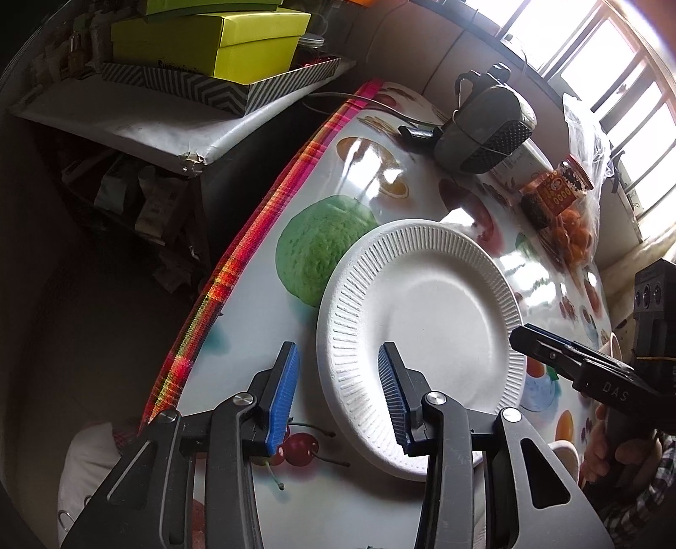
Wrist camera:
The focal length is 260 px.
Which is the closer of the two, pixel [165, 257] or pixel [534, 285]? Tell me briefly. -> Pixel [534, 285] is closer.
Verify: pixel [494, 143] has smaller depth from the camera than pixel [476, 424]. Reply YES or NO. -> NO.
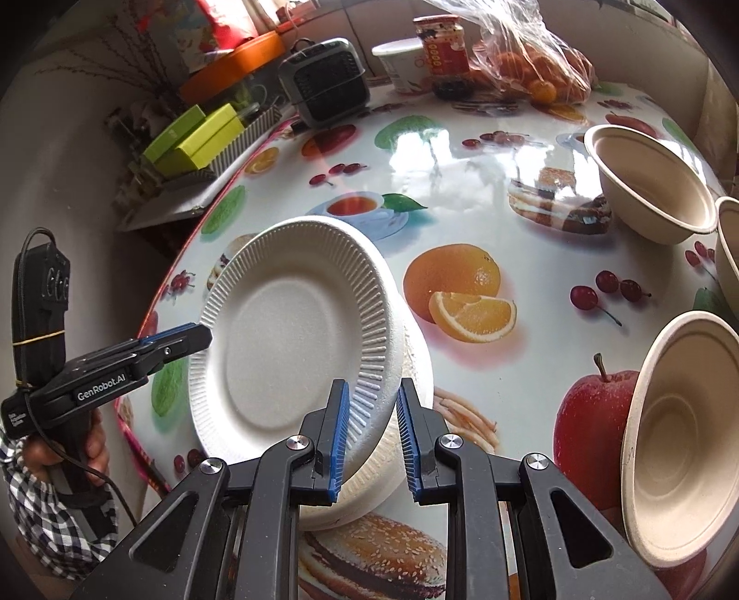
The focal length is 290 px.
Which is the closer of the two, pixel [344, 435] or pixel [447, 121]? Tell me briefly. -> Pixel [344, 435] is closer.
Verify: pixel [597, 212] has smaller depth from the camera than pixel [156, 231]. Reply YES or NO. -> YES.
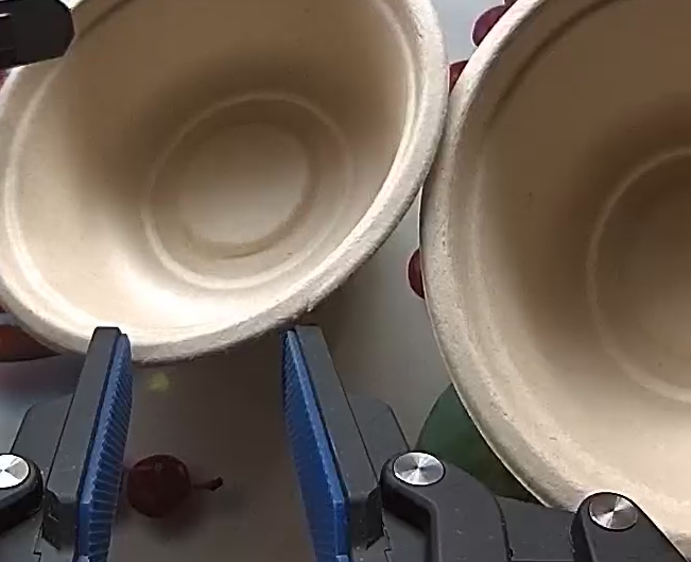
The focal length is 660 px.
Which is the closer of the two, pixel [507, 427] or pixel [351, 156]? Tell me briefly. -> Pixel [507, 427] is closer.
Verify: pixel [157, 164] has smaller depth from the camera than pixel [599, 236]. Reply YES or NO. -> NO.
